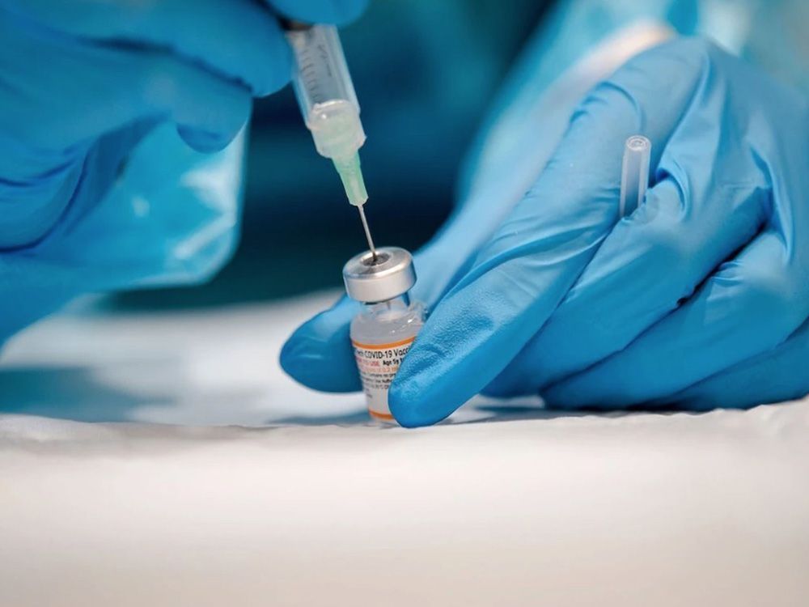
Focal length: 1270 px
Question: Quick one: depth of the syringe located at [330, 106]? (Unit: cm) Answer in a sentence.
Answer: The syringe located at [330, 106] appears at a camera distance of 25.0 cm.

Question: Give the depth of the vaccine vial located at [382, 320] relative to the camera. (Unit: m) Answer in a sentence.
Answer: Looking through the camera, the vaccine vial located at [382, 320] is about 0.257 m away.

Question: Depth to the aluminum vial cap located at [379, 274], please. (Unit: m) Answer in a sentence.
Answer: From where the picture was taken, the aluminum vial cap located at [379, 274] is about 0.245 m away.

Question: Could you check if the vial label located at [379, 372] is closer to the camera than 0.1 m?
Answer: no

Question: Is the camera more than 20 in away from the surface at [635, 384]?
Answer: no

